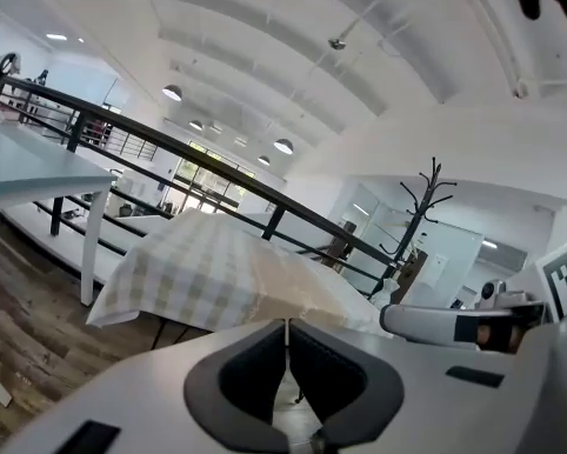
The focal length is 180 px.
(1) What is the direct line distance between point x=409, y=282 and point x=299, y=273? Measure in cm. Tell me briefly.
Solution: I'd say 161.5 centimeters.
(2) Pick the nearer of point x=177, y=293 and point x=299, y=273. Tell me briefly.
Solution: Point x=177, y=293, by the look of it.
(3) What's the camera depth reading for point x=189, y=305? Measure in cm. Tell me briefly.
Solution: Estimated at 38.7 centimeters.
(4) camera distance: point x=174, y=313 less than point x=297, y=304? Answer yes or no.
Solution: Yes
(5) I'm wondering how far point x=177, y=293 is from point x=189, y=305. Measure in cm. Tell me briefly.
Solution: About 4.4 centimeters apart.
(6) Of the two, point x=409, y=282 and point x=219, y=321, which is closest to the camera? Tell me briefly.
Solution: Point x=219, y=321, I think.
